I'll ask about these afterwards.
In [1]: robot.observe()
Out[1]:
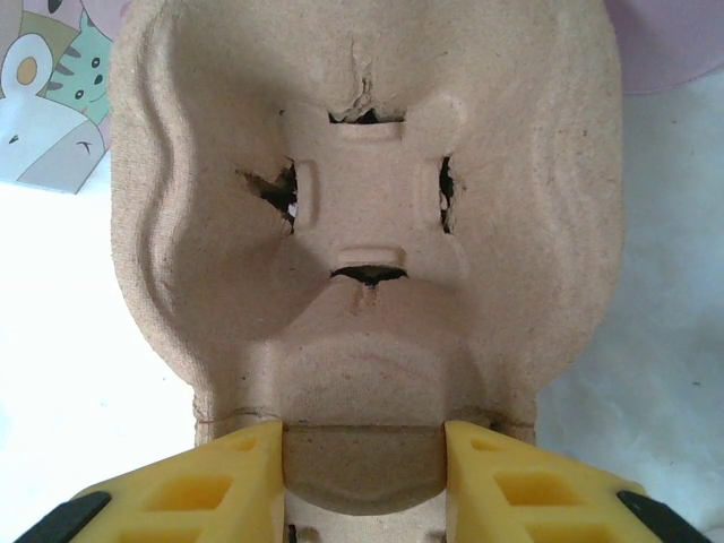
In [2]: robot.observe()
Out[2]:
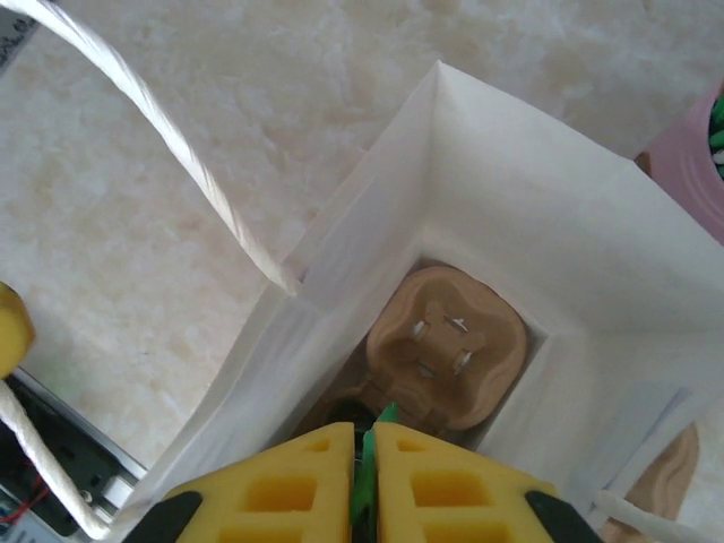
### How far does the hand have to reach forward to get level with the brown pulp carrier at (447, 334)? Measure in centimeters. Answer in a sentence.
The forward offset of the brown pulp carrier at (447, 334) from the gripper's fingertips along the tool axis is 21.8 centimetres.

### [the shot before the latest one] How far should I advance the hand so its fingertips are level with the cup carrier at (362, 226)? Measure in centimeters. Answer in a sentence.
Projected onto the approach axis, the distance from the fingertips to the cup carrier at (362, 226) comes to 5.3 centimetres.

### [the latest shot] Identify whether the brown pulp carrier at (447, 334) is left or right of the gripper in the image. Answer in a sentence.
The lateral correction needed for the brown pulp carrier at (447, 334) is to the right.

